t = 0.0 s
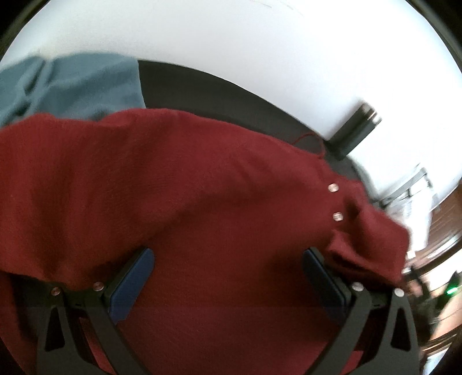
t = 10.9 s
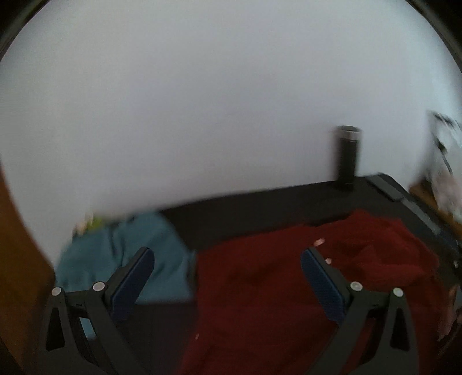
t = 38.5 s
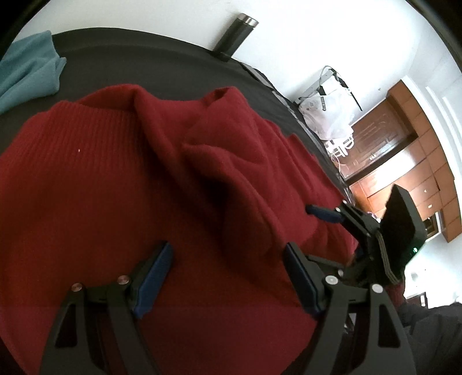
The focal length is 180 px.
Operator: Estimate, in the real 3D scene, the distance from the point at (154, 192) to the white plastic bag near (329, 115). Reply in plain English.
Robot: Somewhere around 1076 mm.
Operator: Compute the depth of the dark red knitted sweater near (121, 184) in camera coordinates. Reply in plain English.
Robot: 106 mm, roughly.
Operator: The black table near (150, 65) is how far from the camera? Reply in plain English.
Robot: Looks like 220 mm.
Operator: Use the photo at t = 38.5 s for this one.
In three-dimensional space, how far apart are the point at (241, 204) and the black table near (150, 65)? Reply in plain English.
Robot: Best guess: 289 mm.
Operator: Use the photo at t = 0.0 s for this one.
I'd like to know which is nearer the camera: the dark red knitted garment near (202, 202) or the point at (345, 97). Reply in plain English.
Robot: The dark red knitted garment near (202, 202), by the look of it.
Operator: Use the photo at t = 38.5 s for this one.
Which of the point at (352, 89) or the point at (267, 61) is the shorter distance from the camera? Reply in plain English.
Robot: The point at (267, 61), by the look of it.
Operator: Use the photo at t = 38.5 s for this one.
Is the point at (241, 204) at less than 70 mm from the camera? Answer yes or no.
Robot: no
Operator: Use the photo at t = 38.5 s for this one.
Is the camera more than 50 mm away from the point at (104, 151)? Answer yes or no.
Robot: yes
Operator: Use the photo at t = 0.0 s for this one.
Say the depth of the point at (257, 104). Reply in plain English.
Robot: It's about 335 mm away.
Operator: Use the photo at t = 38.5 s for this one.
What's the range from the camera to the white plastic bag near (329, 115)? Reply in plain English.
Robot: The depth is 828 mm.
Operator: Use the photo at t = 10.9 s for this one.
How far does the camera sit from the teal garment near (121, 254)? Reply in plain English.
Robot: 312 mm, roughly.
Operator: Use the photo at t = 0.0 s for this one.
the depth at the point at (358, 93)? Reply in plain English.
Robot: Around 298 mm.
